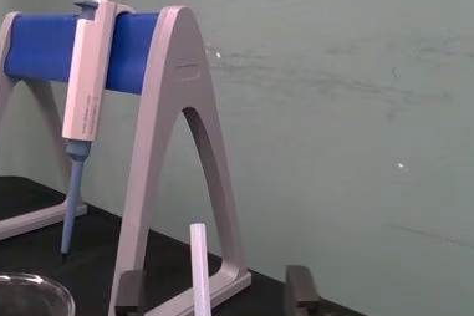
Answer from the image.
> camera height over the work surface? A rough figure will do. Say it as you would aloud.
Two hundred sixty-eight millimetres.
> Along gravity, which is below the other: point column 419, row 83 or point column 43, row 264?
Point column 43, row 264.
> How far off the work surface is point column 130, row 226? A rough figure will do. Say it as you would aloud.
One hundred six millimetres.
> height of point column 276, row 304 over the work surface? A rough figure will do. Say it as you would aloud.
Zero millimetres.
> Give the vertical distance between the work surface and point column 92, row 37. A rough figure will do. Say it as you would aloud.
Two hundred forty-eight millimetres.
